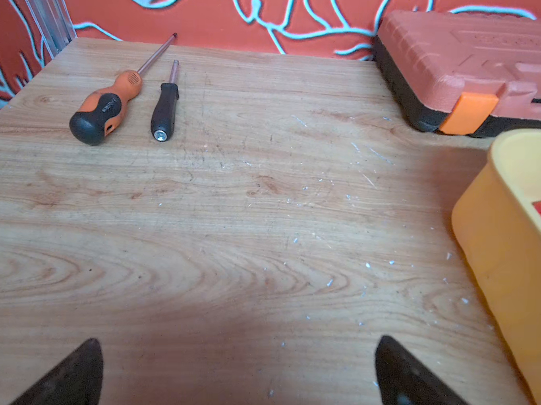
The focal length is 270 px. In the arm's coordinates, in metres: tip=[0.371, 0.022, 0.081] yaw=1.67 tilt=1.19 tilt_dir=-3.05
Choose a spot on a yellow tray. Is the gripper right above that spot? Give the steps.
Yellow tray: pixel (511, 298)
Spot straight below the gripper: (232, 386)
Offset right in the picture ≈ 0.159 m
Offset up in the picture ≈ 0.036 m
Picture right, in the arm's axes = (cos(yaw), sin(yaw)) = (cos(1.67), sin(1.67)) = (-0.099, 0.995)
Picture up, in the arm's axes = (-sin(yaw), cos(yaw)) = (-0.995, -0.099)
Move = offset right × picture right + offset up × picture up = 0.159 × (-0.099, 0.995) + 0.036 × (-0.995, -0.099) = (-0.052, 0.155) m
Goal = tip + move = (0.371, 0.022) + (-0.052, 0.155) = (0.319, 0.177) m
Length of the move = √((-0.052)² + 0.155²) = 0.163 m
Lined up (within 0.02 m)? 0.163 ≥ 0.02, so no
